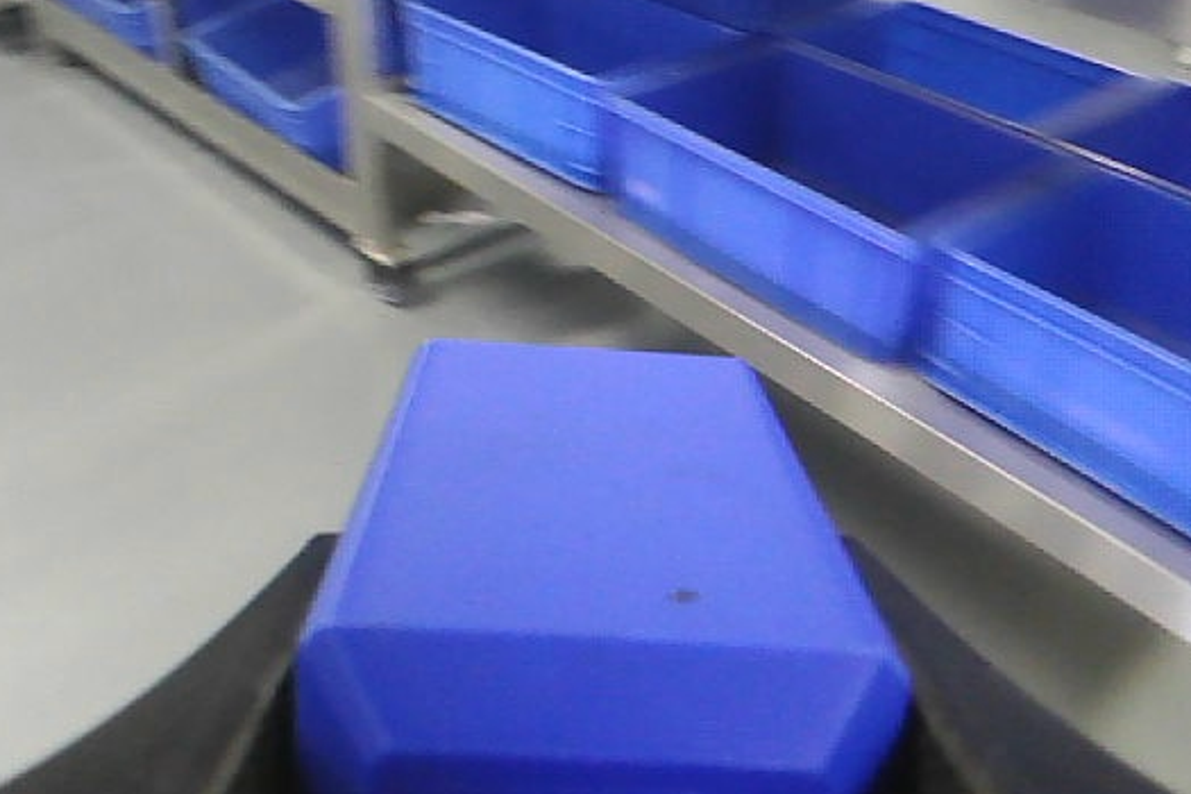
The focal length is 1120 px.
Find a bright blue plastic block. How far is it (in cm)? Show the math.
Location: (602, 674)
Edge pixels: (307, 630), (883, 630)
Size in the image = 883 - 307 = 576 px
Real size ~ 4.7 cm
Depth = focal length * real size / size in the image = 1120 * 4.7 / 576 = 9.1 cm
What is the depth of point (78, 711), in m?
1.32
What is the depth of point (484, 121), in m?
1.62
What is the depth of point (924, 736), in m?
0.09
